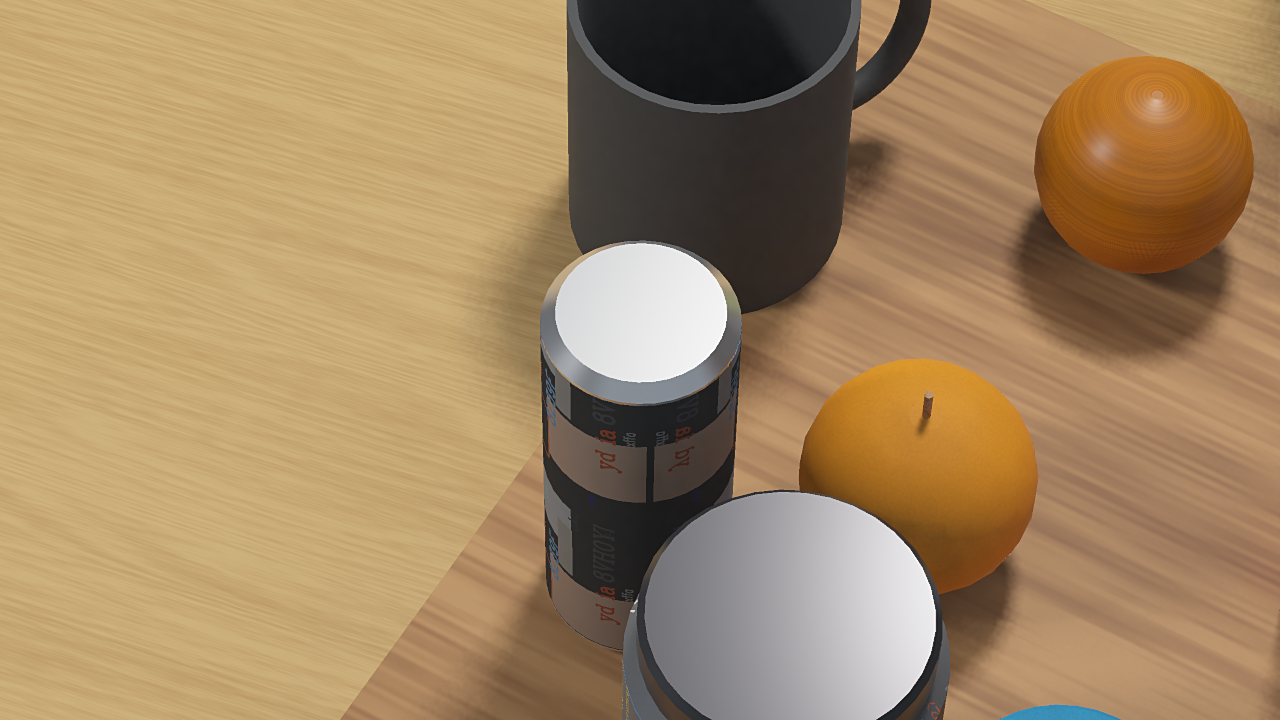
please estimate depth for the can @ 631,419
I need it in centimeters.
90.8

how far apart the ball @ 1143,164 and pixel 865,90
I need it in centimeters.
10.1

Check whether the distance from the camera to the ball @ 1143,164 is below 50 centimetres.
no

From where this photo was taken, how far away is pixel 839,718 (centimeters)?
85.4

